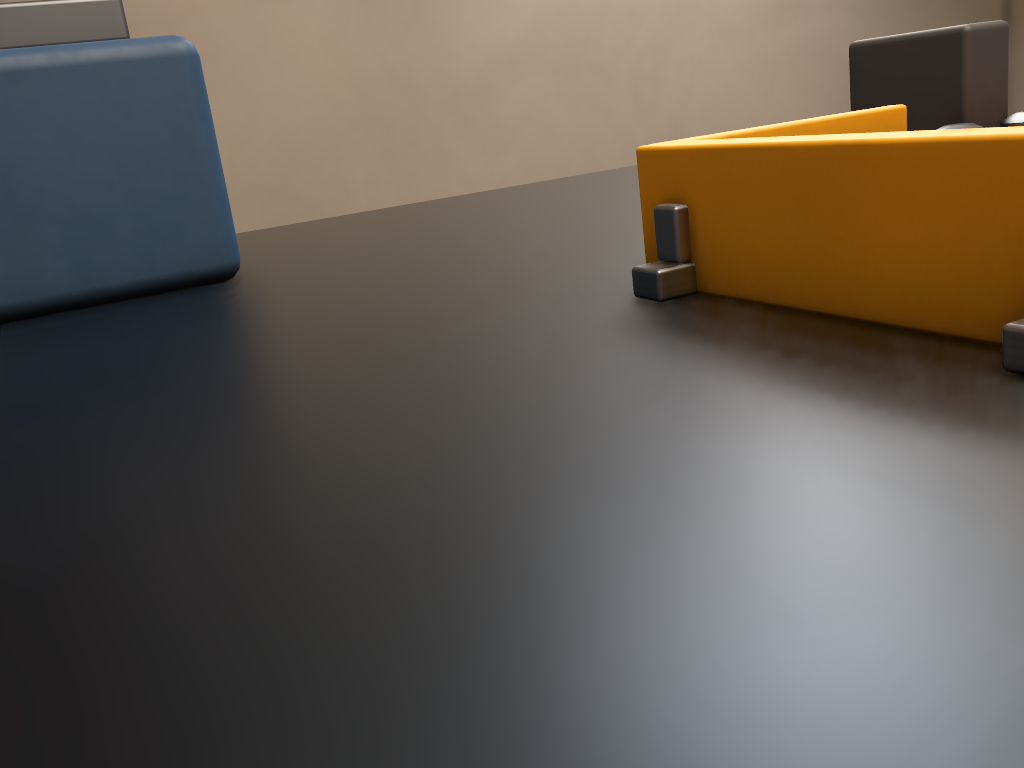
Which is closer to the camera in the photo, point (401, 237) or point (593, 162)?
point (401, 237)

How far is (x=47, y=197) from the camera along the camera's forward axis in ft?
2.686

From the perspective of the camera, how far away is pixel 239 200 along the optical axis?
2.295 meters

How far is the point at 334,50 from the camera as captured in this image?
232.9cm

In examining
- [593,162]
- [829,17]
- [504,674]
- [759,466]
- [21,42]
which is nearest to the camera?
[504,674]

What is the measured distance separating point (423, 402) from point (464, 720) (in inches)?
9.82

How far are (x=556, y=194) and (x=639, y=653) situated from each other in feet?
3.760

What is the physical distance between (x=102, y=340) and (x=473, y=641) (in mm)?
552

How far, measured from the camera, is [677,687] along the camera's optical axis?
21.5 cm

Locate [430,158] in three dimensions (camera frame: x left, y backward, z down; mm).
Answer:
(207, -2489, -572)

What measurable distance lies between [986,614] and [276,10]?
2.313 m

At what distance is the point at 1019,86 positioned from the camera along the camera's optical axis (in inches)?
131.57

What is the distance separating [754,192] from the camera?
21.07 inches

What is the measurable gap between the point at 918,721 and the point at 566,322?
1.301 ft

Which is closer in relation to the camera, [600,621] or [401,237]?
[600,621]

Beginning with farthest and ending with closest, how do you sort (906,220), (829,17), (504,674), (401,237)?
1. (829,17)
2. (401,237)
3. (906,220)
4. (504,674)

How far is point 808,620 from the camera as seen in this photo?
9.23 inches

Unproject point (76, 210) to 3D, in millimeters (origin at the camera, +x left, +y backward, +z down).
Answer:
(369, -830, -147)

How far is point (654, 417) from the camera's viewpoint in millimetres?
391

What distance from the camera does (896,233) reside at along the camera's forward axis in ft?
1.495

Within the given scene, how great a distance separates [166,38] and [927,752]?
843 mm

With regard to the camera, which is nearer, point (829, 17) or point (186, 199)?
point (186, 199)

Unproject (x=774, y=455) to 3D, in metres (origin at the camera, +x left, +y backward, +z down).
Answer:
(-0.090, -0.337, 0.025)
